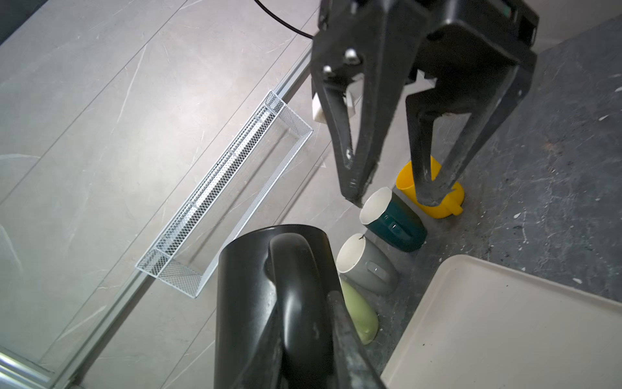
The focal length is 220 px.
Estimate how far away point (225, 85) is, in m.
0.584
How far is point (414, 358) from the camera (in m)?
0.306
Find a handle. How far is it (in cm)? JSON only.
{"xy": [372, 266], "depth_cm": 36.8}
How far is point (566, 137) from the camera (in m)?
0.317
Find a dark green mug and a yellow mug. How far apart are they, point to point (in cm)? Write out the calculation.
Dark green mug: pixel (387, 216), depth ≈ 38.7 cm
Yellow mug: pixel (448, 209), depth ≈ 39.3 cm
Difference across the image ≈ 11.2 cm
Depth difference = 39.3 − 38.7 = 0.6 cm
Distance = √(difference across the image² + depth difference²) = √(11.2² + 0.6²) = 11.2 cm
